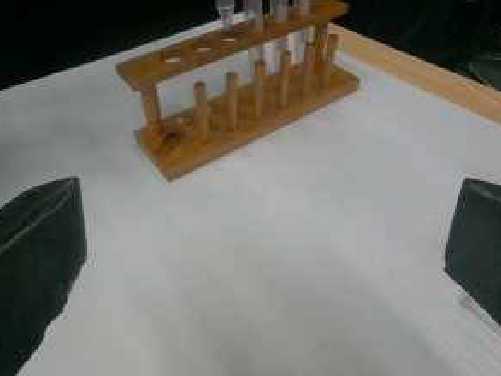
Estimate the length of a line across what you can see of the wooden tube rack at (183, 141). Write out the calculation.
Actual size ≈ 19.1 cm
Opposite edges: (148, 120), (332, 57)
Size in pixels = √((332 - 148)² + (120 - 57)²) = 194 px
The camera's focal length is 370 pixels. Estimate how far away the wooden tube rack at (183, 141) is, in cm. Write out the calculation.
Depth = focal length · actual size / size in pixels = 370 · 19.1 / 194 = 36.4 cm
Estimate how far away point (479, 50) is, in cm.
160.7
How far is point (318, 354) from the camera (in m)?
0.21
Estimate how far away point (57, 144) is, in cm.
36.6
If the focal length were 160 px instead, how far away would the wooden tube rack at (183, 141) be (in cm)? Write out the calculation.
Depth = focal length · actual size / size in pixels = 160 · 19.1 / 194 = 15.8 cm
